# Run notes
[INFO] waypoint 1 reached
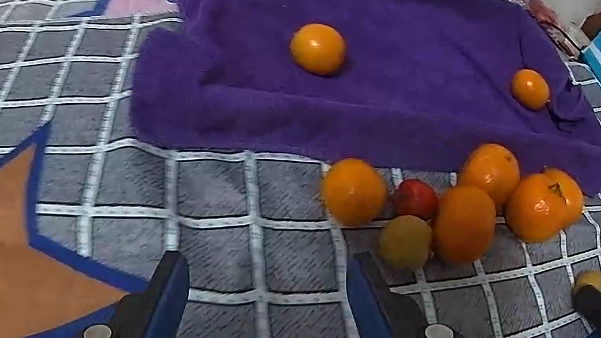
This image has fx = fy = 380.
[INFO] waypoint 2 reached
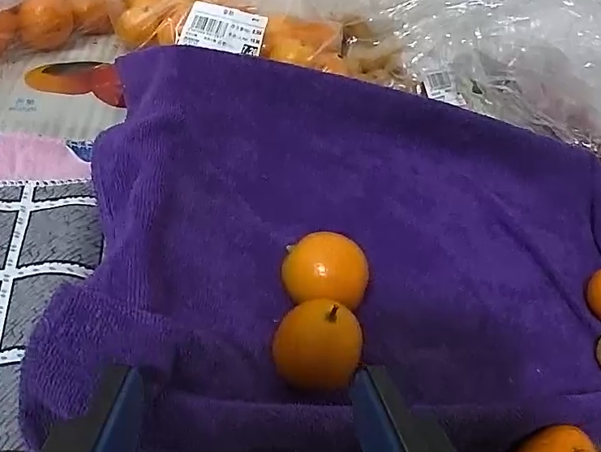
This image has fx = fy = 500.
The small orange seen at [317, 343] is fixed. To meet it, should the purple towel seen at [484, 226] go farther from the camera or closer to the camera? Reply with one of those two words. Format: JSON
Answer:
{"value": "closer"}
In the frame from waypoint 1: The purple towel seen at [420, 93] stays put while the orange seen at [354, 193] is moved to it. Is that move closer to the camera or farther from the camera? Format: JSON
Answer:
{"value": "farther"}
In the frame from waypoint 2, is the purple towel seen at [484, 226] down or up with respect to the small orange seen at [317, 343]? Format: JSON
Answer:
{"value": "up"}
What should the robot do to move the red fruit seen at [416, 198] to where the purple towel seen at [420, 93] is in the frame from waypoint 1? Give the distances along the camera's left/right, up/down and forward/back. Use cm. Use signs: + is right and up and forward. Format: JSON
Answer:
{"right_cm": 3.4, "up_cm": 6.9, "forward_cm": 7.3}
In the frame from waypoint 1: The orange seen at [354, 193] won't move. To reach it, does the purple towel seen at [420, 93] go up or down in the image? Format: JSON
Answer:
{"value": "down"}
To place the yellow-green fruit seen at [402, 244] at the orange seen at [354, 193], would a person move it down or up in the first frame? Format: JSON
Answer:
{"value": "up"}
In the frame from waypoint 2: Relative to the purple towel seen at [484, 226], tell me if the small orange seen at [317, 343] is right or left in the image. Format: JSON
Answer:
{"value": "left"}
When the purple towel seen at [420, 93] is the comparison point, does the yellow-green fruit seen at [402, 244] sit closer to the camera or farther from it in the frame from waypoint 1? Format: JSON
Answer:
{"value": "closer"}
